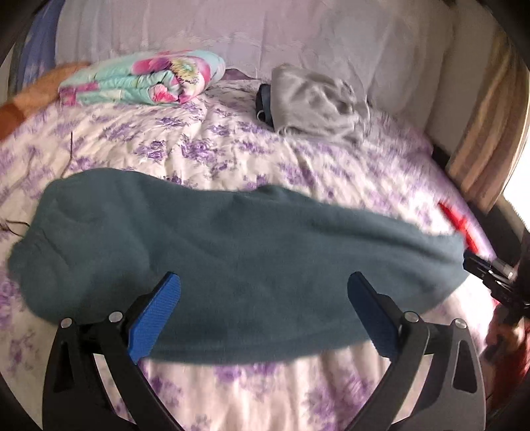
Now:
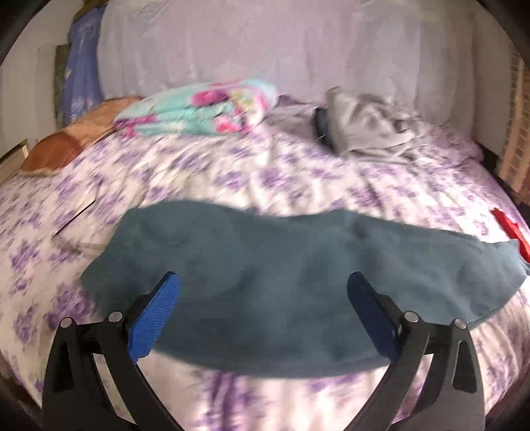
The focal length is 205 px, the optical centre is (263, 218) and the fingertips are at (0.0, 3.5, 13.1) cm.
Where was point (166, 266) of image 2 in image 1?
[84, 246]
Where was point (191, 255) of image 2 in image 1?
[106, 232]
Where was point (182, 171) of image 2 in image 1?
[109, 141]
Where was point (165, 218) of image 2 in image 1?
[81, 190]
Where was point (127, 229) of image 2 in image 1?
[46, 203]
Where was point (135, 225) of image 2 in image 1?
[53, 199]
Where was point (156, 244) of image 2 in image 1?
[73, 221]
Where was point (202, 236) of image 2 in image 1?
[117, 210]
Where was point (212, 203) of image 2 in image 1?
[128, 173]
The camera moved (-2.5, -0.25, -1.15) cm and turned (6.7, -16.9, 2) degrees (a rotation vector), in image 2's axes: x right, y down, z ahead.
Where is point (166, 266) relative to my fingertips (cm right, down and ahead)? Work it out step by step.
Match in image 1: (84, 246)
Lens distortion: too large to triangulate
Depth ~ 13.5 cm
Right of the camera ~ -7.1 cm
Down from the camera ~ 3.6 cm
From the fingertips = (right, down, depth) - fingertips = (-7.1, 3.6, 13.5) - (0.0, 3.5, 13.1) = (-7.1, 0.1, 0.4) cm
Between the fingers? no
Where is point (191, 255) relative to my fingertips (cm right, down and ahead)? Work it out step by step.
Match in image 1: (106, 232)
Lens distortion: too large to triangulate
Depth ~ 14.7 cm
Right of the camera ~ -5.5 cm
Down from the camera ~ 2.9 cm
From the fingertips = (right, down, depth) - fingertips = (-5.5, 2.9, 14.7) - (0.0, 3.5, 13.1) = (-5.5, -0.6, 1.6) cm
Between the fingers? no
